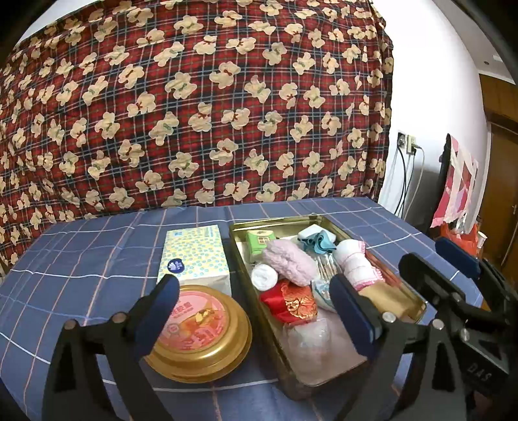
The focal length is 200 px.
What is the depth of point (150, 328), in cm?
6.8
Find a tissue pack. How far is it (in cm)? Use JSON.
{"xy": [194, 256], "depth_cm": 25.4}
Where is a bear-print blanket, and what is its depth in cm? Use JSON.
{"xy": [194, 97], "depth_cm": 39.1}
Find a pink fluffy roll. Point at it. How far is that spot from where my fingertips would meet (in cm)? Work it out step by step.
Where the fingertips would meet: at (253, 273), depth ≈ 13.1 cm
Pink fluffy roll: at (288, 261), depth ≈ 21.6 cm
Forward = object depth - fingertip depth = 21.6 - 13.1 = 8.5 cm
Right of the fingertips ≈ 4.0 cm
Down from the fingertips ≈ 0.9 cm
Distance = √(forward² + right² + down²) = √(8.5² + 4.0² + 0.9²) = 9.4 cm
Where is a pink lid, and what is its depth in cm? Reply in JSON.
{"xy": [197, 330], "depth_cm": 15.5}
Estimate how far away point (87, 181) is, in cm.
38.9
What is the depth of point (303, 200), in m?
0.61
